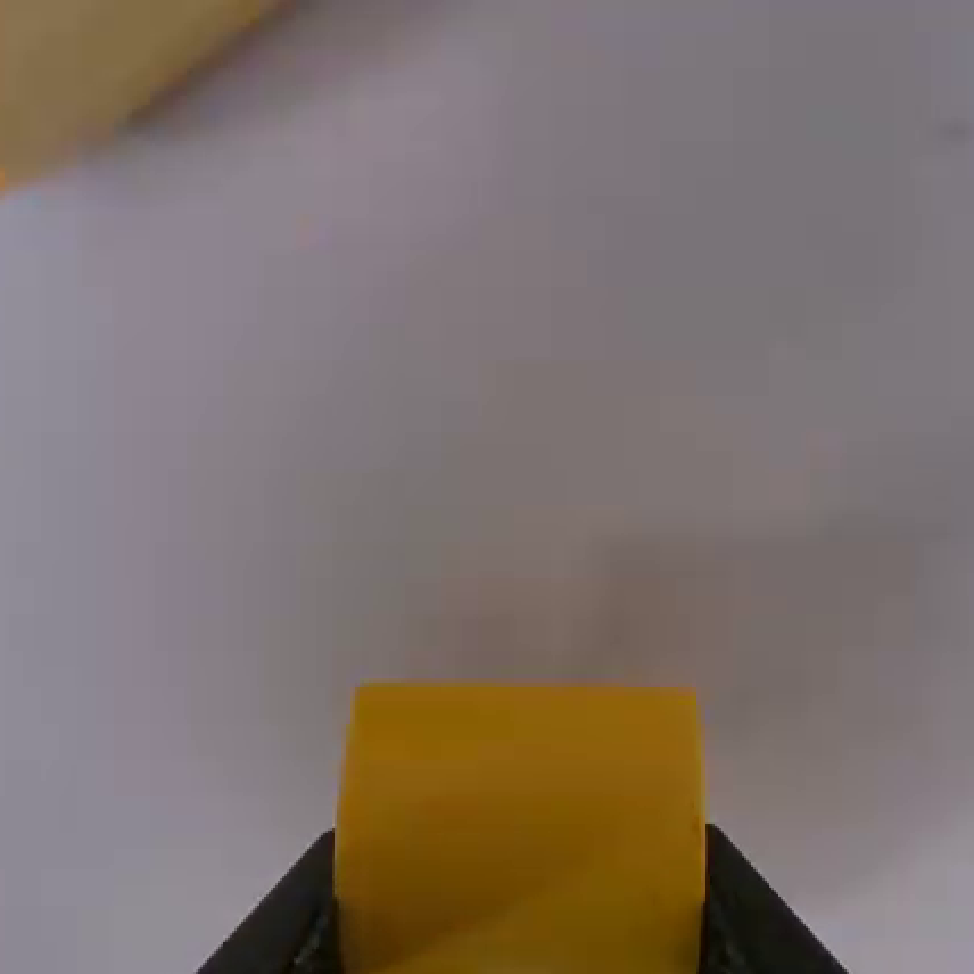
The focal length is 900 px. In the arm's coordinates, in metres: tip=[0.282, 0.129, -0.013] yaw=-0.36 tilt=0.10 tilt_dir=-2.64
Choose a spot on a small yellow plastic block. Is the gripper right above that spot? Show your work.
Small yellow plastic block: at (522, 790)
Spot straight below the gripper: (523, 879)
Error right in the image ≈ 0.000 m
Error up in the image ≈ 0.022 m
Image right, in the arm's axes = (cos(yaw), sin(yaw)) = (cos(-0.36), sin(-0.36)) = (0.936, -0.352)
Image up, in the arm's axes = (-sin(yaw), cos(yaw)) = (0.352, 0.936)
Move = error right · image right + error up · image up = 0.000 · (0.936, -0.352) + 0.022 · (0.352, 0.936) = (0.008, 0.021) m
Goal = tip + move = (0.282, 0.129) + (0.008, 0.021) = (0.290, 0.150) m
Length of the move = √(0.008² + 0.021²) = 0.022 m
Lined up (within 0.02 m)? 0.022 ≥ 0.02, so no
